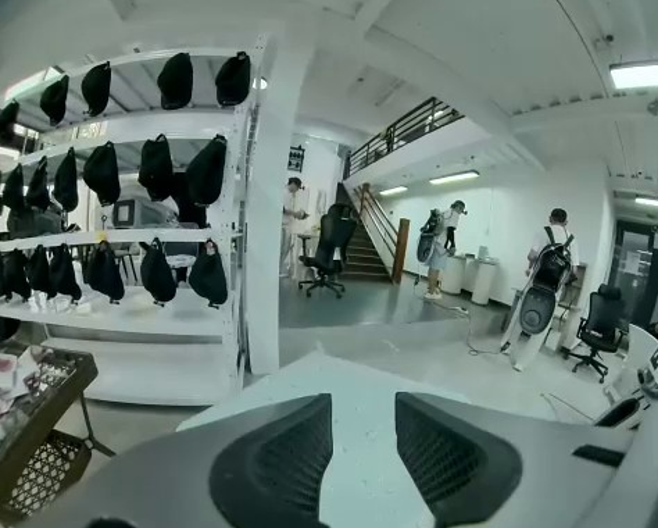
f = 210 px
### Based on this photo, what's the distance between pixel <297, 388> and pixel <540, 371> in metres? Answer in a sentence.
distance from pixel <297, 388> to pixel <540, 371> is roughly 2.68 m

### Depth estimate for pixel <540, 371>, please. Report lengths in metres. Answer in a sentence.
Pixel <540, 371> lies at roughly 1.41 m from the camera.

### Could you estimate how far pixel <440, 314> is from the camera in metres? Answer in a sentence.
The picture puts pixel <440, 314> at a depth of 2.27 m.

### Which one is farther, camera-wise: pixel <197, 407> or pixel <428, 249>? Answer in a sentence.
Of the pair pixel <197, 407> and pixel <428, 249>, the one farther out is pixel <428, 249>.

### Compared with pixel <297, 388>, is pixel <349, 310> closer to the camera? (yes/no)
No.

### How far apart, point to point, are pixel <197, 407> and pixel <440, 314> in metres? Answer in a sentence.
The 3D distance between pixel <197, 407> and pixel <440, 314> comes to 2.53 m.

